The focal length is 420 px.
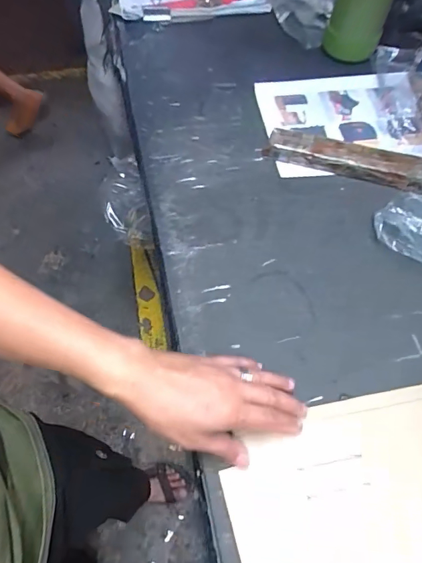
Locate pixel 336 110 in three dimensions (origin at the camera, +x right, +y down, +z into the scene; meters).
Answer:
(0.203, -0.277, 0.696)

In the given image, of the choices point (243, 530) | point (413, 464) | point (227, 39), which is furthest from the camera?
point (227, 39)

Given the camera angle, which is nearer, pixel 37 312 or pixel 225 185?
pixel 37 312

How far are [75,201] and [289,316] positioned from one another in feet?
4.80

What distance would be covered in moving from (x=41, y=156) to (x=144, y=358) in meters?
1.83

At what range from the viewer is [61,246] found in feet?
5.58

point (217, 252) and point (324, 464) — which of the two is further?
point (217, 252)

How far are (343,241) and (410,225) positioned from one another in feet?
0.28

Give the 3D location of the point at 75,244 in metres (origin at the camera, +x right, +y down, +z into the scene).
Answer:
(-0.540, -0.149, 1.667)

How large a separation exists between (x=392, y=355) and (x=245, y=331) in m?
0.17

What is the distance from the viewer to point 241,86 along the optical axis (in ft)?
2.38

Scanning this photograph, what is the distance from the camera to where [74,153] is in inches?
72.79

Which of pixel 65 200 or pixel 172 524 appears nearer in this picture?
pixel 172 524

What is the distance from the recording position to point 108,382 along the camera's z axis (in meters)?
0.34

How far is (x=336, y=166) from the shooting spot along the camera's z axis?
2.009ft

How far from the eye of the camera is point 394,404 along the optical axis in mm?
454

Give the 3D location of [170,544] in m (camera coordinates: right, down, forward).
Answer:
(-0.111, 0.710, 1.117)

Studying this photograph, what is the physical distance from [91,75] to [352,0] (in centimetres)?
79.4

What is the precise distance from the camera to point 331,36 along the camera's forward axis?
777 mm

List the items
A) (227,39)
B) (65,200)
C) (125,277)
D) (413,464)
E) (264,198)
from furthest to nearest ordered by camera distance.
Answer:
1. (65,200)
2. (125,277)
3. (227,39)
4. (264,198)
5. (413,464)

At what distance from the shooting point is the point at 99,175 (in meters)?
1.83

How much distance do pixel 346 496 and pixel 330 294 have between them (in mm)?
225

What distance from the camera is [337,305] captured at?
1.693 feet
